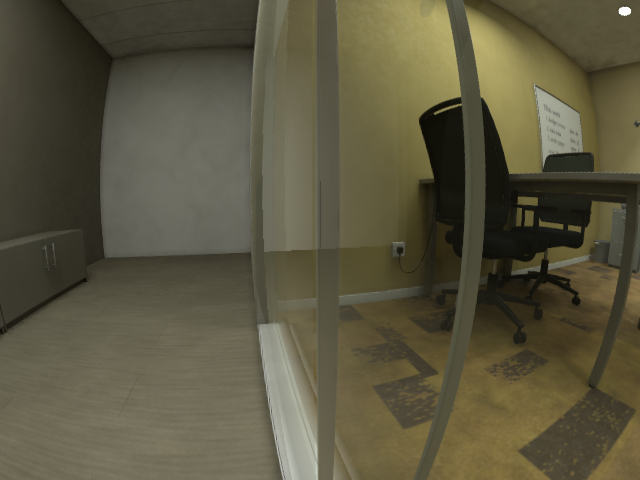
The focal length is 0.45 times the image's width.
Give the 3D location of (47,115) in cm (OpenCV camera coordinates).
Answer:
(-238.7, -109.1, 149.9)

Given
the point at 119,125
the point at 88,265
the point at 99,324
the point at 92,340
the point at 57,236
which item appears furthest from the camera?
the point at 119,125

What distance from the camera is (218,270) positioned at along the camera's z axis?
2434mm

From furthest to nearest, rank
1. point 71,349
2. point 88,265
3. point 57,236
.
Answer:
1. point 88,265
2. point 57,236
3. point 71,349

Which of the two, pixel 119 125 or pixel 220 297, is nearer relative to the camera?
pixel 220 297

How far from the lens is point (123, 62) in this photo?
8.250 ft

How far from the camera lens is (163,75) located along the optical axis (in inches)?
106.49

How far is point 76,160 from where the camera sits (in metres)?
2.12

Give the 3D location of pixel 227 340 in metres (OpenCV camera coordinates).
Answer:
(-0.419, 0.455, 1.189)

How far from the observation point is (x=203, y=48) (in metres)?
2.77

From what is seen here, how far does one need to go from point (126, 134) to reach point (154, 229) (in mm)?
1229

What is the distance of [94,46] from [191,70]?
1.30 metres

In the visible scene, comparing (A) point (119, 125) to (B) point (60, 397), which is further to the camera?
(A) point (119, 125)

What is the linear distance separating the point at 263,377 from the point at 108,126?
11.412ft

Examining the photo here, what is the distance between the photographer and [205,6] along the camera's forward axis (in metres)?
1.97

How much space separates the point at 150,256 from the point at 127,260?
306mm

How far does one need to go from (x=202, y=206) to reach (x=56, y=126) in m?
1.89

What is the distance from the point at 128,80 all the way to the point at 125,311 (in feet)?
9.69

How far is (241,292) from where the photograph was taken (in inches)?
73.30

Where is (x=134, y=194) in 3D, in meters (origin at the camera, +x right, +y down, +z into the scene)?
(-2.192, -0.538, 2.846)

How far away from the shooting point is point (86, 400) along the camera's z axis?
61.9 cm

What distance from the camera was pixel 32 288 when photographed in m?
1.11

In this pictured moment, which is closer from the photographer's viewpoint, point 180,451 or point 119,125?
point 180,451
